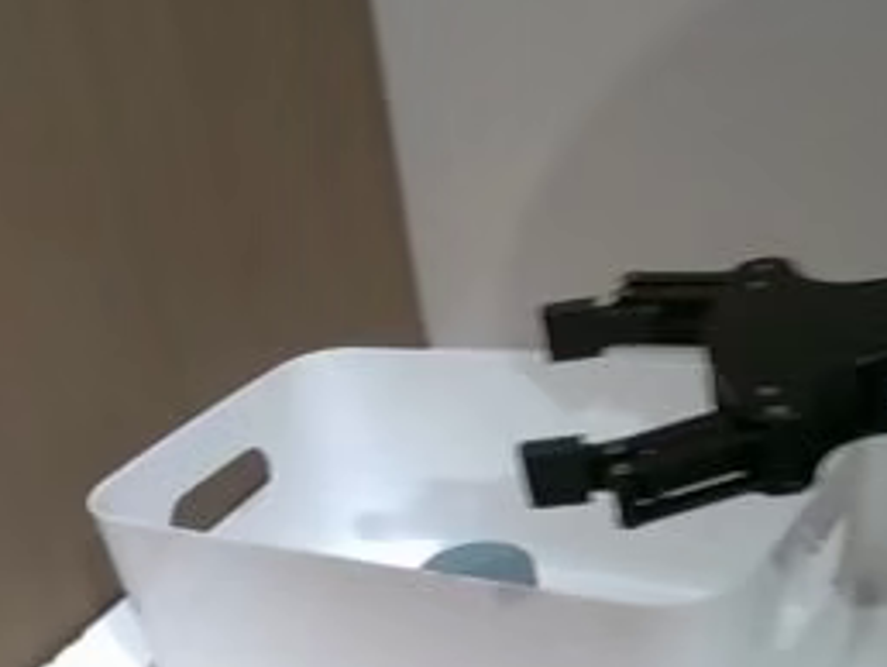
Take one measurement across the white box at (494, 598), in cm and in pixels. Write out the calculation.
Actual span ≈ 29.9 cm
Endpoints: (128, 598), (847, 598)
Span in pixels = 847 - 128 = 719 px
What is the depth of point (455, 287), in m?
0.979
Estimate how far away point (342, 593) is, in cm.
51.7
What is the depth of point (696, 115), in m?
0.837
